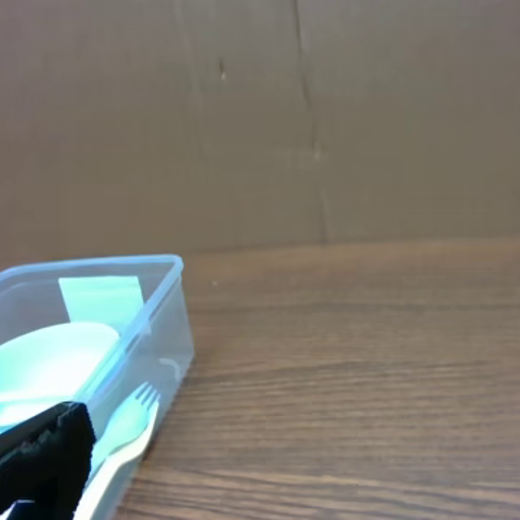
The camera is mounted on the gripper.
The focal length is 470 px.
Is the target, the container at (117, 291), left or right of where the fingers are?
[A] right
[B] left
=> B
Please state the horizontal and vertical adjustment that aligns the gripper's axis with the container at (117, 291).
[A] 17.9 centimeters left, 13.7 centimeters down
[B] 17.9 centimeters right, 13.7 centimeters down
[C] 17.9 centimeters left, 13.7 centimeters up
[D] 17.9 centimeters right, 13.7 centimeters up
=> A
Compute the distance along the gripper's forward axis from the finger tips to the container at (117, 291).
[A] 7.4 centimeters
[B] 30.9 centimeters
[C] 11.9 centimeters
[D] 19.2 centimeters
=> B
